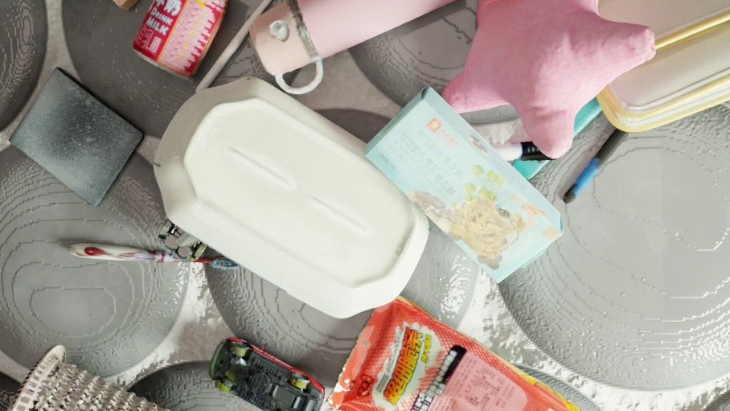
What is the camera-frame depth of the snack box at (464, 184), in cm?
65.7
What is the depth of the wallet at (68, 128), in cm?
76.5
